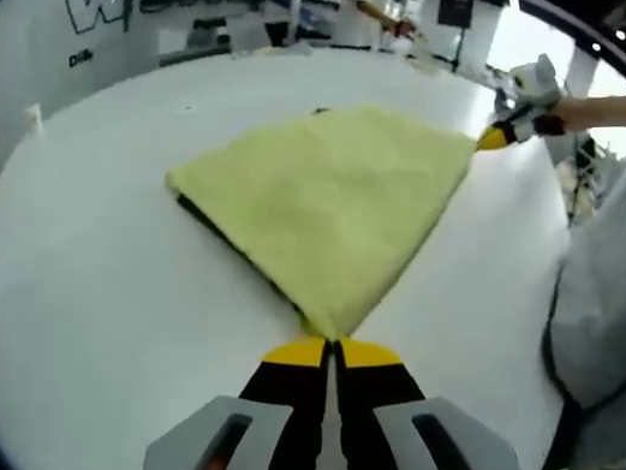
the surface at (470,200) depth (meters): 0.251
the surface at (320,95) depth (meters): 0.435
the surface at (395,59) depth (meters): 1.188
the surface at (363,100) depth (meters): 0.446
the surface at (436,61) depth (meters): 1.596
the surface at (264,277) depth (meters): 0.164
